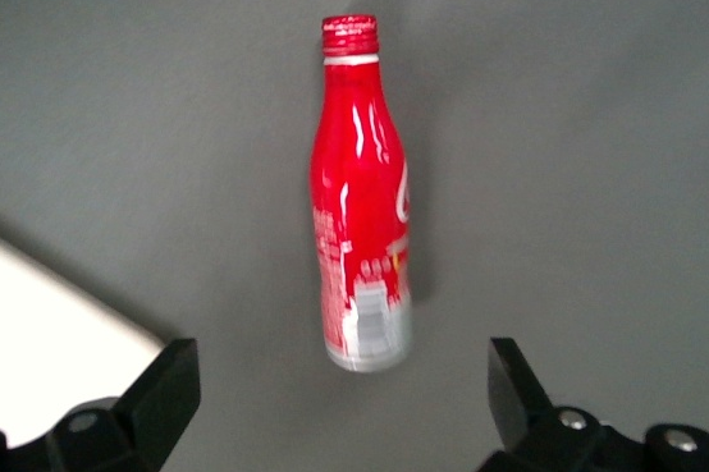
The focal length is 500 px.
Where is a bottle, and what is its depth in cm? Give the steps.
Location: (361, 216)
Edges: (348, 16), (370, 371)
Apparent size = √((370 - 348)² + (371 - 16)²) = 356 px
True size ≈ 17.8 cm
Distance from the camera = focal length × true size / apparent size = 500 × 17.8 / 356 = 25.0 cm
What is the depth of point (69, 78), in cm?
25.5
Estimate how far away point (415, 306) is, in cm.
31.1
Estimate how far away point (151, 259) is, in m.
0.288
